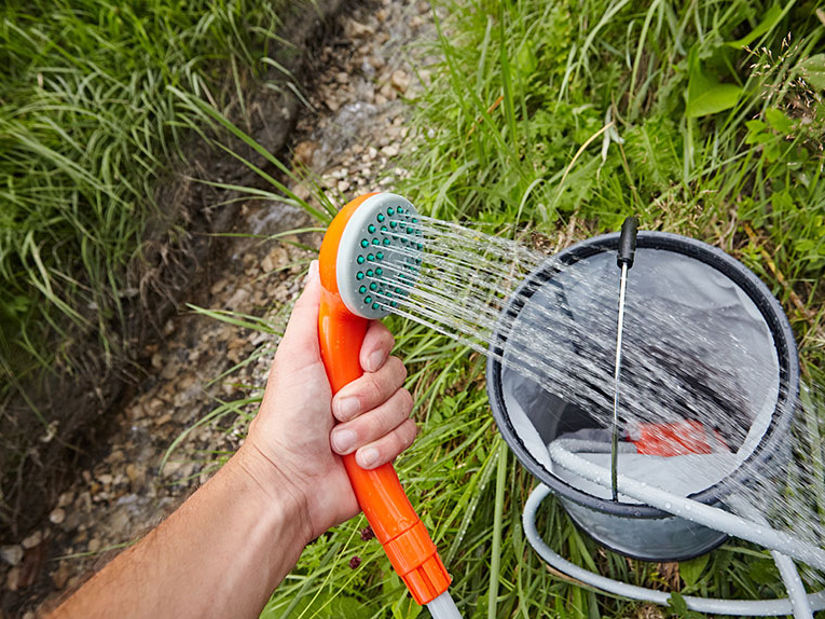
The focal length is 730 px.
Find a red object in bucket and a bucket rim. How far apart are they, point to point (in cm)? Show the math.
Red object in bucket: pixel (675, 439), depth ≈ 79.8 cm
Bucket rim: pixel (717, 264), depth ≈ 73.6 cm
Difference across the image ≈ 18.8 cm
Depth difference = 79.8 - 73.6 = 6.2 cm
Straight-line distance = sqrt(difference across the image^2 + depth difference^2) = sqrt(18.8^2 + 6.2^2) = 19.8 cm
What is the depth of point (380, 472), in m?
0.690
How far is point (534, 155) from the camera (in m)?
1.025
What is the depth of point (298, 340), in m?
0.709
